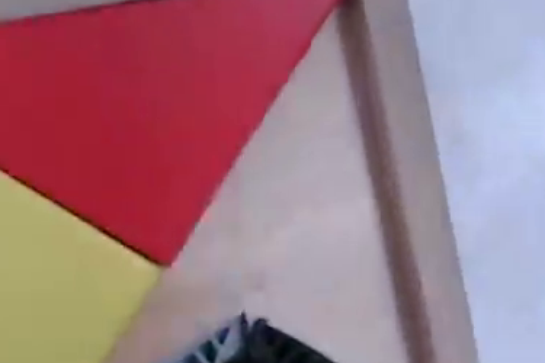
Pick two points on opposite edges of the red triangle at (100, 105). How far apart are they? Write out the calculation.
Physical span ≈ 4.2 cm
Edge pixels: (85, 9), (122, 243)
Span in the image = √((122 - 85)² + (243 - 9)²) = 237 px
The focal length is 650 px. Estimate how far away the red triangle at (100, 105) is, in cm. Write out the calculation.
Depth = focal length · physical span / span in the image = 650 · 4.2 / 237 = 11.5 cm
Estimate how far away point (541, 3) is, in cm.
14.8
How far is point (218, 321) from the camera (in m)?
0.130
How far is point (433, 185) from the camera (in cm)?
13.5
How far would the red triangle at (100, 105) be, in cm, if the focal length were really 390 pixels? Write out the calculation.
Depth = focal length · physical span / span in the image = 390 · 4.2 / 237 = 6.9 cm
